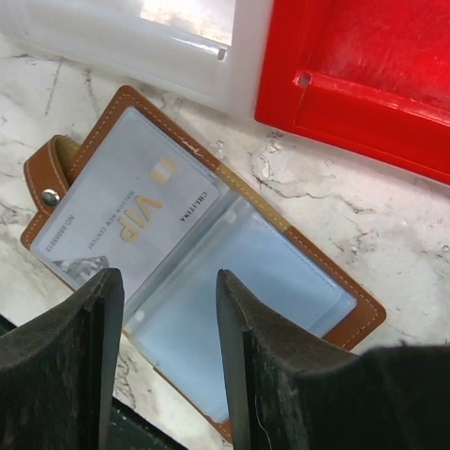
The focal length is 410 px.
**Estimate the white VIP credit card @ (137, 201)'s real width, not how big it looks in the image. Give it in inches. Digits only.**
2.2

